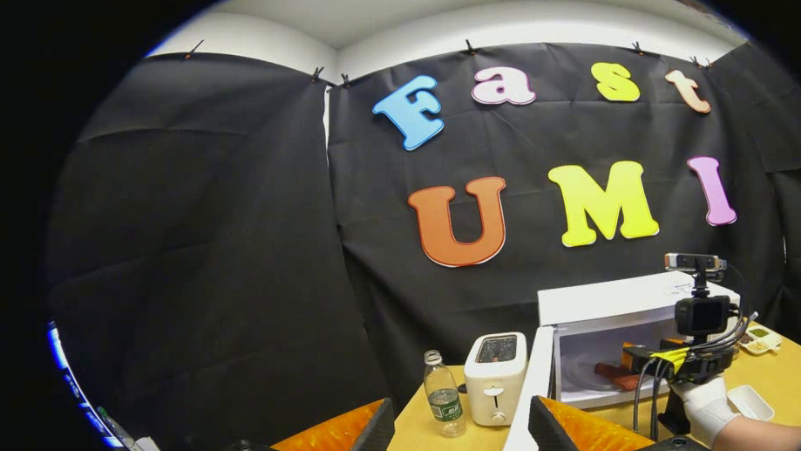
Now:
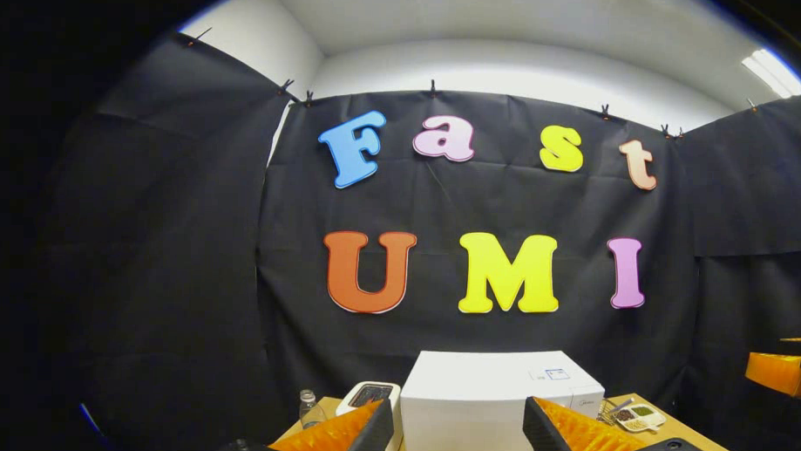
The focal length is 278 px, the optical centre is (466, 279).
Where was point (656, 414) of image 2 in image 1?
[771, 335]
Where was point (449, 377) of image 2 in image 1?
[587, 305]
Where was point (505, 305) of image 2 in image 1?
[608, 233]
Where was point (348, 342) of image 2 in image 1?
[453, 300]
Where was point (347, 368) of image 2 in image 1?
[456, 327]
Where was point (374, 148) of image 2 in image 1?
[434, 107]
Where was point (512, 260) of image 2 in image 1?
[604, 187]
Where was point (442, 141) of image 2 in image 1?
[500, 89]
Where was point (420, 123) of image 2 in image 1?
[472, 77]
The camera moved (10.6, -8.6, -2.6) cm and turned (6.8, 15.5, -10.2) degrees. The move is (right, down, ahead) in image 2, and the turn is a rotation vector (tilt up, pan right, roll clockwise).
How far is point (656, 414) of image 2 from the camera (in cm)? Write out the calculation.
In image 1: (771, 335)
Lens distortion: too large to triangulate
Estimated depth: about 58.5 cm
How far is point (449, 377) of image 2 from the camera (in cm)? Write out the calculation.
In image 1: (587, 305)
Lens distortion: too large to triangulate
Estimated depth: about 53.5 cm
